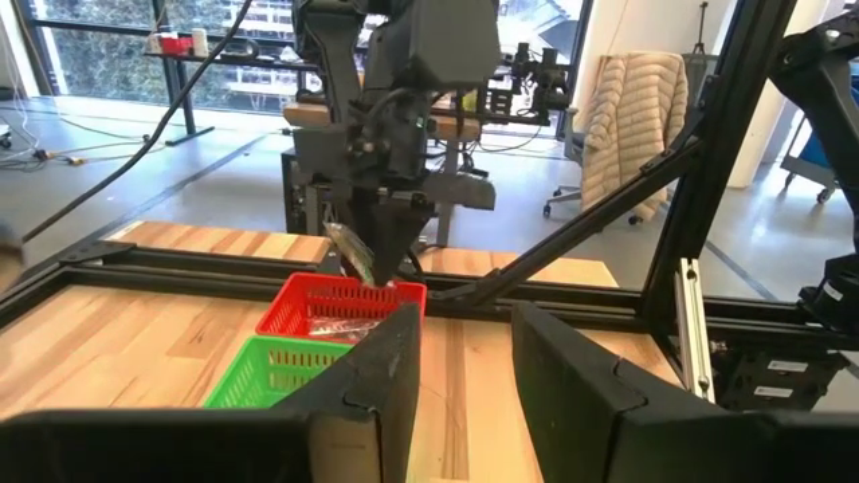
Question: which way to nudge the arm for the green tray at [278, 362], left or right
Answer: Pretty sure it's left.

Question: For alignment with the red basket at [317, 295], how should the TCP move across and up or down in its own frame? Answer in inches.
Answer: Go 5.6 in to the left and 6.6 in down.

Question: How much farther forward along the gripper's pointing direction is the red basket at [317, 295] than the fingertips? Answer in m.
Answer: 0.351 m forward.

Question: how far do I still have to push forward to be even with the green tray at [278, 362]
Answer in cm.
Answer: About 23.5 cm along the axis.

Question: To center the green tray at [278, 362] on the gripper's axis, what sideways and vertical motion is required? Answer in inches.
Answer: The alignment correction needed for the green tray at [278, 362] in the gripper frame is 5.9 in to the left and 7.0 in down.

